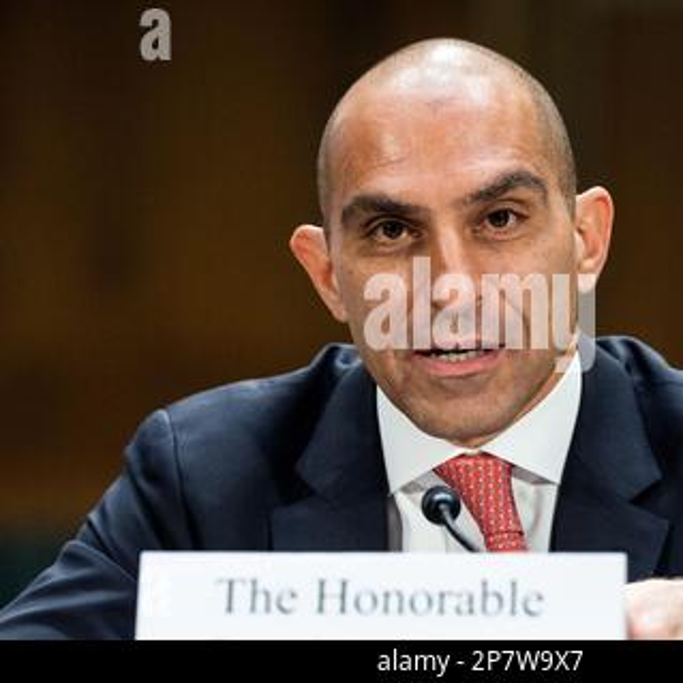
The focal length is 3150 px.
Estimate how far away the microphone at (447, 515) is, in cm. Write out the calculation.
Opposite edges: (442, 485), (468, 551)
Actual size across the line of sight ≈ 3.8 cm
Size in the image = √((468 - 442)² + (551 - 485)²) = 71 px
Depth = focal length · actual size / size in the image = 3150 · 3.8 / 71 = 168.6 cm
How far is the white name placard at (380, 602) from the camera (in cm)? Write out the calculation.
Opposite edges: (136, 596), (623, 596)
Actual size across the line of sight ≈ 23.8 cm
Size in the image = 623 - 136 = 487 px
Depth = focal length · actual size / size in the image = 3150 · 23.8 / 487 = 153.9 cm
